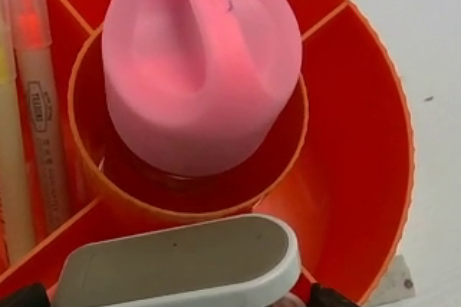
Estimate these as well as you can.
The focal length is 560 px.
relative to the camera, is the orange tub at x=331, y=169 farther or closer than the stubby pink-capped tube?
farther

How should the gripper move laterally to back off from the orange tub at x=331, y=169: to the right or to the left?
left

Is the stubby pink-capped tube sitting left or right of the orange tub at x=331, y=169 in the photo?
left

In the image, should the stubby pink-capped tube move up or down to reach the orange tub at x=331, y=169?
down

